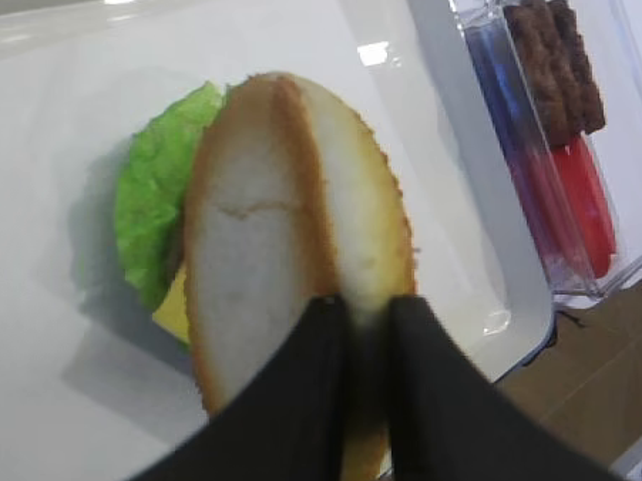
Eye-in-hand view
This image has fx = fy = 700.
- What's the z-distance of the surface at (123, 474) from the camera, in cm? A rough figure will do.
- 28cm
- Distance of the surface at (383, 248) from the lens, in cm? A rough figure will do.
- 12cm
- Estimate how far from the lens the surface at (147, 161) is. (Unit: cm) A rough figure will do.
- 28cm
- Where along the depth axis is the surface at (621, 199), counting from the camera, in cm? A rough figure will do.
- 46cm
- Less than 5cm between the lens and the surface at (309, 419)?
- No
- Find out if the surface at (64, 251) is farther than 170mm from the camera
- Yes
